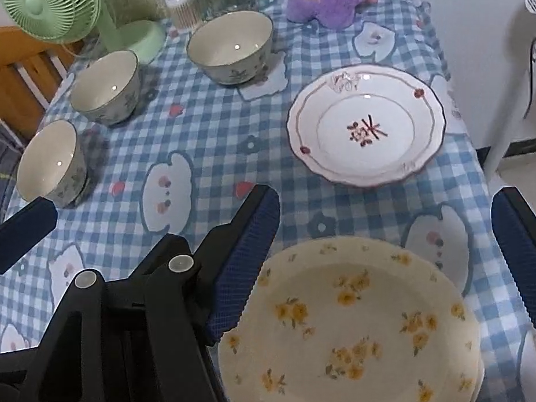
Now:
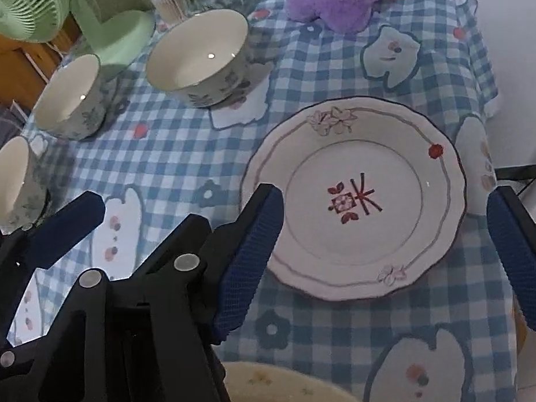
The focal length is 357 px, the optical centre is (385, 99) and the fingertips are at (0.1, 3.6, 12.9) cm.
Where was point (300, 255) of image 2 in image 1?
[338, 165]
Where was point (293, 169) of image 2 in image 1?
[319, 117]
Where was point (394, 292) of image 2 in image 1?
[407, 180]
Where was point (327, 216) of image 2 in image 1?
[350, 143]
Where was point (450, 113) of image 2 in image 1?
[423, 73]
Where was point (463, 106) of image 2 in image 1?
[431, 68]
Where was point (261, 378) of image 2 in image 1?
[328, 247]
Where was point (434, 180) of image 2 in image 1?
[420, 112]
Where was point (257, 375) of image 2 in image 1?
[324, 246]
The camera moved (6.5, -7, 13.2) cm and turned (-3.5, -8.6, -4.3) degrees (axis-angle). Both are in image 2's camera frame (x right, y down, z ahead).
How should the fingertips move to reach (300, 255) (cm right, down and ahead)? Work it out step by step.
In image 1: (338, 165)
Lens distortion: too large to triangulate
Estimated depth ~ 24.5 cm
Right of the camera ~ -6.3 cm
Down from the camera ~ 11.7 cm
From the fingertips = (right, down, depth) - fingertips = (-6.3, 11.7, 24.5) - (0.1, 3.6, 12.9) = (-6.4, 8.1, 11.6) cm
Is that point where the fingertips would close? no
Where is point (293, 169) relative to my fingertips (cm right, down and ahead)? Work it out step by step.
In image 1: (319, 117)
Lens distortion: small
With the camera's turn undone = (319, 117) rotated by (3.5, 8.6, 4.3) degrees = (373, 92)
Disparity in x = 373 - 293 = 80 px
Pixels from centre = 373 - 385 = -12 px
Depth = (focal length * move right - pixels from centre * move ahead) / disparity = (357 * 6.5 - (-12) * 13.2) / 80 = (2320.5 - (-158.4)) / 80 = 2478.9 / 80 = 31.0 cm
Right of the camera ~ -8.3 cm
Down from the camera ~ 6.3 cm
From the fingertips = (right, down, depth) - fingertips = (-8.3, 6.3, 31.0) - (0.1, 3.6, 12.9) = (-8.4, 2.7, 18.1) cm
Is that point where the fingertips would close? no
